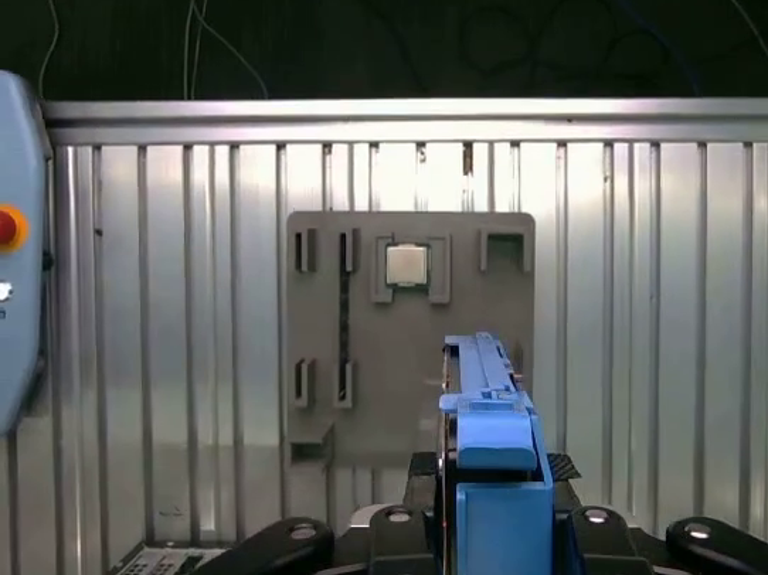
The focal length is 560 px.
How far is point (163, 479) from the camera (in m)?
0.485
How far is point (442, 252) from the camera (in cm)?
46.1
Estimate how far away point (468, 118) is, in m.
0.477
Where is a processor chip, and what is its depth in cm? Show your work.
Pixel: (405, 264)
Opposite edges: (386, 265), (428, 265)
Apparent size = 428 - 386 = 42 px
Actual size ≈ 3.5 cm
Distance = focal length · actual size / apparent size = 560 · 3.5 / 42 = 46.7 cm
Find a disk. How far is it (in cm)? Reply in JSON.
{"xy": [486, 404], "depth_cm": 13.7}
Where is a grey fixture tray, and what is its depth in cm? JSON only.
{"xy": [319, 424], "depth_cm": 46.9}
